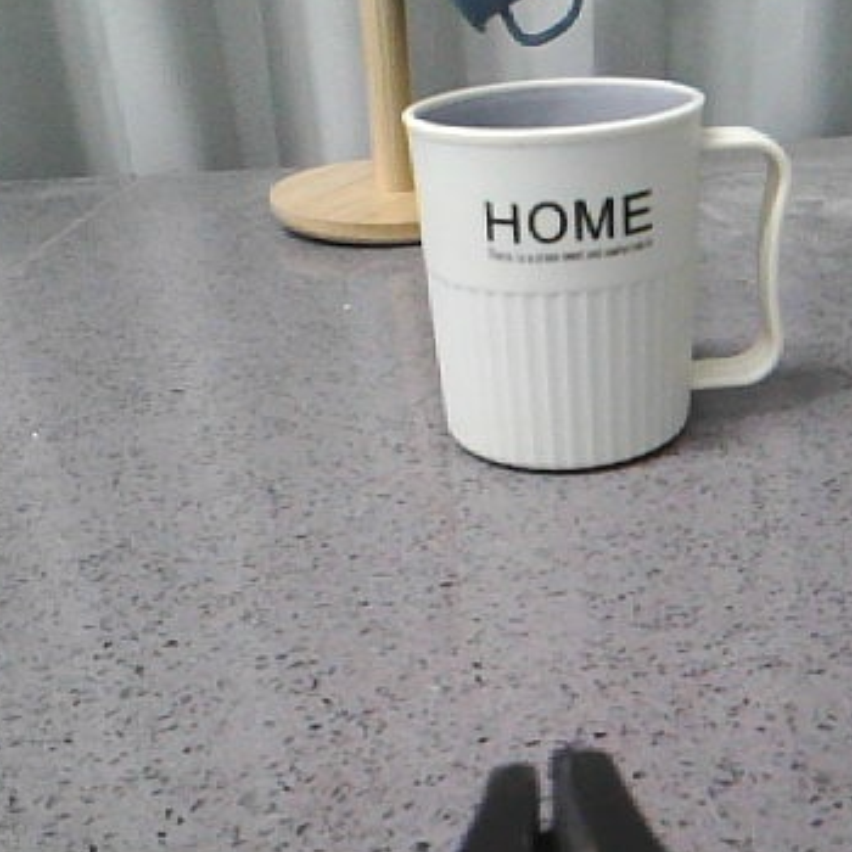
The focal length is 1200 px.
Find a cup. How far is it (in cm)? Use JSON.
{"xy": [573, 271], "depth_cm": 31.8}
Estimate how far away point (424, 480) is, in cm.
35.2
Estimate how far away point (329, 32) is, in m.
0.717
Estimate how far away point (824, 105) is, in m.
0.744
